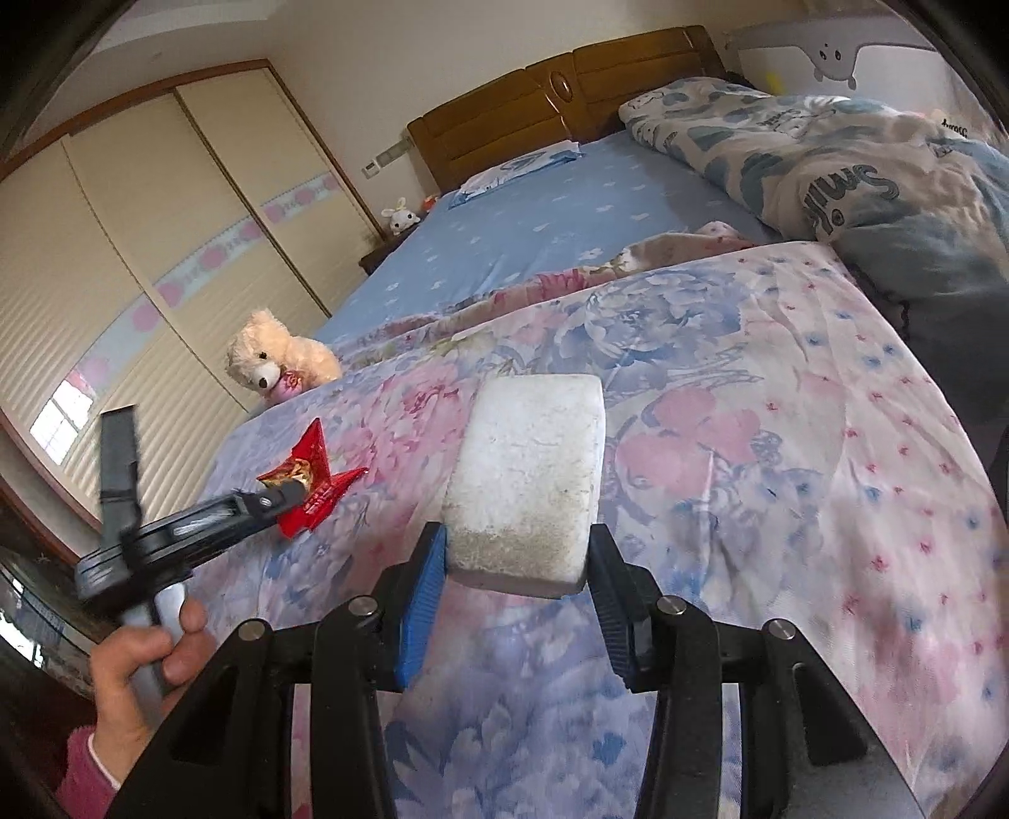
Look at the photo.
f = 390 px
Moving the white foam block at (520,507) and the red snack wrapper at (306,465) only sideways so that one eclipses the other as seen from the camera, which does the eclipsing, the red snack wrapper at (306,465) or the white foam block at (520,507)?
1. the red snack wrapper
2. the white foam block

2.

Would the test x < width / 2 evaluate to true for the red snack wrapper at (306,465)?
1. no
2. yes

2.

Putting the white foam block at (520,507) into the spot the red snack wrapper at (306,465) currently occupies means moving it which way in the image, left or right?
1. left
2. right

1.

If you ran a tape measure from the lens to each object, which of the red snack wrapper at (306,465) or the white foam block at (520,507) would give the smaller reading?
1. the white foam block
2. the red snack wrapper

1.

